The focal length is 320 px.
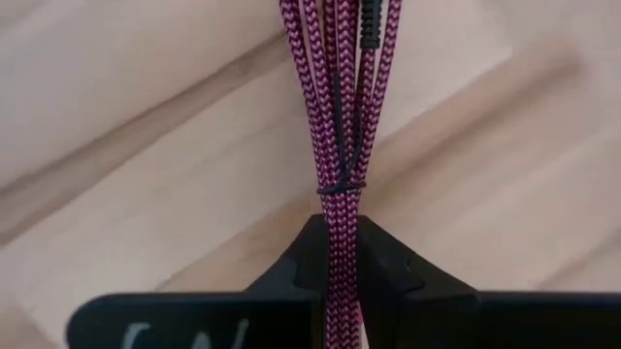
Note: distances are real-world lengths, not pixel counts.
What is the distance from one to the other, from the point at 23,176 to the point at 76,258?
0.033 meters

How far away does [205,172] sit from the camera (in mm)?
115

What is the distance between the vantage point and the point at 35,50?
103 mm

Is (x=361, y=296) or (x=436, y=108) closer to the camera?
(x=361, y=296)

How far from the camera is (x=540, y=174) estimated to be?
0.133m

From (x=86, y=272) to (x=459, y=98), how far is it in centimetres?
15.7

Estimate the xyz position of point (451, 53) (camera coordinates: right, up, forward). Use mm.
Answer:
(53, 48, 120)

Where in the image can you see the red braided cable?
(340,145)

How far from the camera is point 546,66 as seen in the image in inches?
4.95

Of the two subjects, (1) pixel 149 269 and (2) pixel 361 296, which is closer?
(2) pixel 361 296

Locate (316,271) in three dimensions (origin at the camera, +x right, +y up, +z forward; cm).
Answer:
(0.1, -2.0, 6.6)

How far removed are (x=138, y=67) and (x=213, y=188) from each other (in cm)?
4.9

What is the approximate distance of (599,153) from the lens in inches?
5.30

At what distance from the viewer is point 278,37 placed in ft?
0.366

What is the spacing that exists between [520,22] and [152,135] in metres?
0.146

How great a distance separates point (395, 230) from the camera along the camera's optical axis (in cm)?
12.8

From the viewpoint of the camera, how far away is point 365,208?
0.410ft
